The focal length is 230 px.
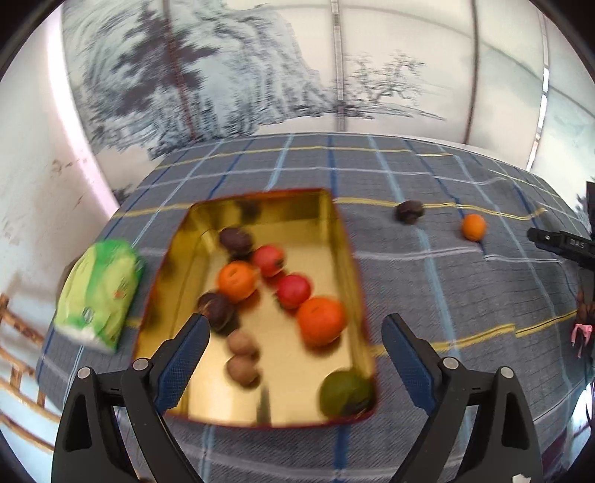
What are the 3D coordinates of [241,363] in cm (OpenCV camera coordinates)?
(-4.1, 8.3, 15.3)

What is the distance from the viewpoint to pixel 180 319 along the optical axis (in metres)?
0.204

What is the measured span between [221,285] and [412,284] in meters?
0.189

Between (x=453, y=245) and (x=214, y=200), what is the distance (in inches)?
12.10

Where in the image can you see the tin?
[338, 260]

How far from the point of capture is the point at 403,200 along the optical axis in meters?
0.316

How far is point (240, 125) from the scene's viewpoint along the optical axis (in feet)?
2.112

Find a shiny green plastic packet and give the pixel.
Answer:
(98, 294)

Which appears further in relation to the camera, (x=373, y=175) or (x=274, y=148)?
(x=274, y=148)

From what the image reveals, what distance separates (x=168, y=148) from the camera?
0.659 metres

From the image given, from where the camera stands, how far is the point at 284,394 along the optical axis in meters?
0.155

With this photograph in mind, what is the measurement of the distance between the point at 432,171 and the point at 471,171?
0.403 ft

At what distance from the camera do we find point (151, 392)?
0.175 ft

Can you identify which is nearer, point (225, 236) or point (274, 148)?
point (225, 236)

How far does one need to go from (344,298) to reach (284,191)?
0.456 ft

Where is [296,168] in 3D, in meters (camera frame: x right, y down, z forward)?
(0.001, -0.156, 0.407)

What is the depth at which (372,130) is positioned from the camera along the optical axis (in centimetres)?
66.0

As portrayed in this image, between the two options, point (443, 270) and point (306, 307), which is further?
point (443, 270)

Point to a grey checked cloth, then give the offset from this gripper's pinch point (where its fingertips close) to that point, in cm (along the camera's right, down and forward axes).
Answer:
[446,282], offset (16.4, -0.1, 7.8)

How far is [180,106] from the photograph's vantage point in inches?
21.94
